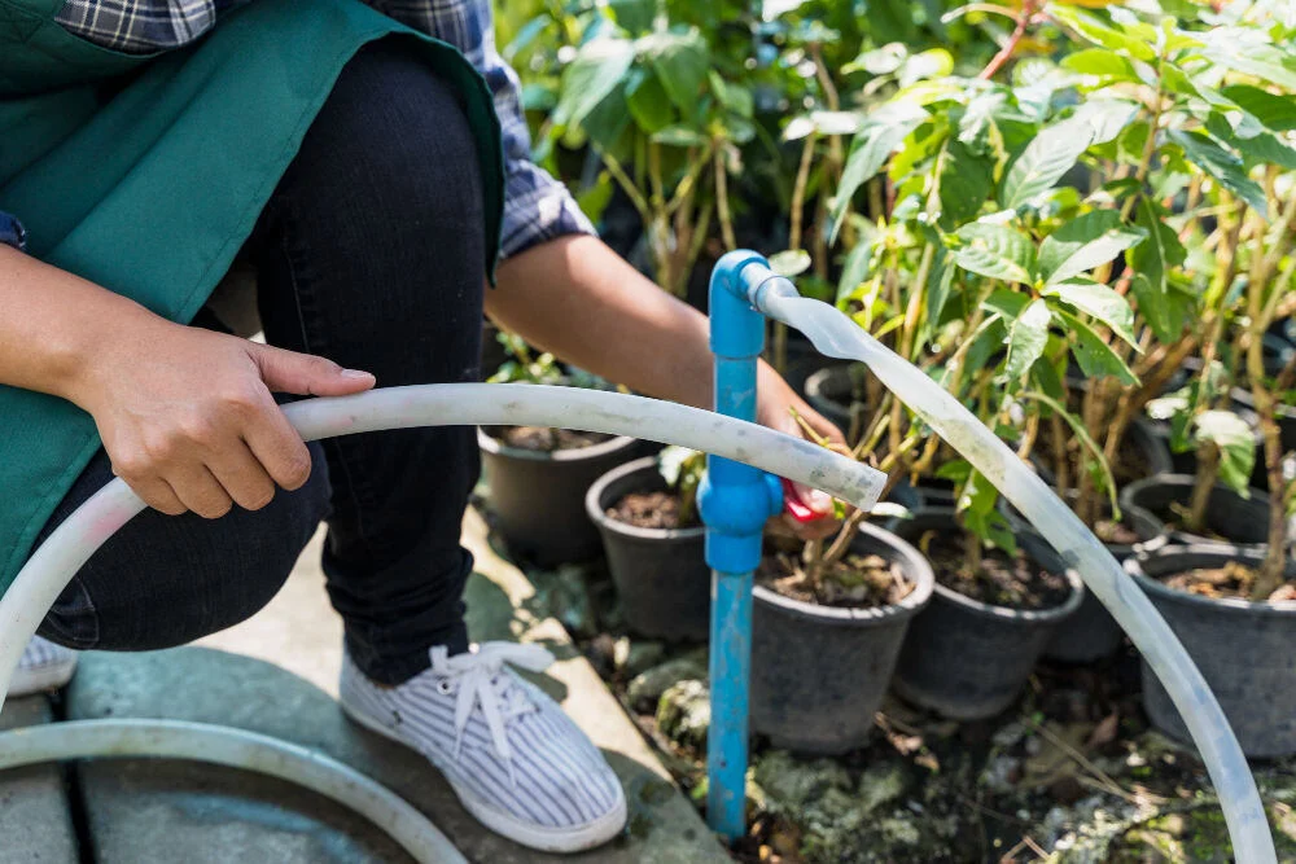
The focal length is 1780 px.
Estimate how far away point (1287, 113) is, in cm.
130.3
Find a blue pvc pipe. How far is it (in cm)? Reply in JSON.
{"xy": [735, 548], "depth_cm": 132.6}
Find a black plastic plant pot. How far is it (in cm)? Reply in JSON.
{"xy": [830, 656], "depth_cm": 156.5}
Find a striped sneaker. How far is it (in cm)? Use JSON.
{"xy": [499, 744], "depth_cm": 140.9}
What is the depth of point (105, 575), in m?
1.18
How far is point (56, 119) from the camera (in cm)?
122.1
